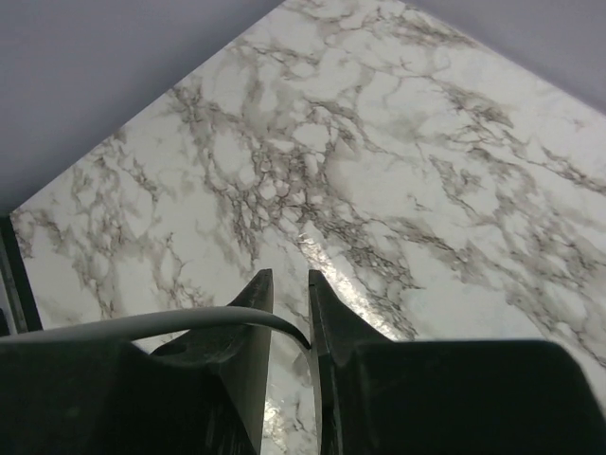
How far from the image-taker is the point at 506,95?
455mm

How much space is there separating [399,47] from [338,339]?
1.788 feet

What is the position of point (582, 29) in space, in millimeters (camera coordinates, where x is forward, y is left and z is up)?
(382, -288, 207)

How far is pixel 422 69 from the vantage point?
19.79 inches

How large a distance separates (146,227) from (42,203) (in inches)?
8.78

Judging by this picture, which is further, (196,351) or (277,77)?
(277,77)

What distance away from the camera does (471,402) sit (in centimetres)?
3.0

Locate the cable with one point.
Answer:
(142, 324)

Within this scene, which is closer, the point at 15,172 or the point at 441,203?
the point at 441,203

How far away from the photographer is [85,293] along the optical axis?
509mm

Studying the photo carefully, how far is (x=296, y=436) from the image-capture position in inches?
14.59

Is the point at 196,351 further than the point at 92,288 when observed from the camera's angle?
No

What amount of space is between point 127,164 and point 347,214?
368 millimetres

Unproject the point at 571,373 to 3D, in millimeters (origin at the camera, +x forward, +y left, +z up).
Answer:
(32, -23, -12)

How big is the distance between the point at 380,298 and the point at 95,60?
54.5 centimetres

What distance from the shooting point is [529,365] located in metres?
0.032

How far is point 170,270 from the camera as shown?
0.486 meters

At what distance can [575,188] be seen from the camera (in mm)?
391
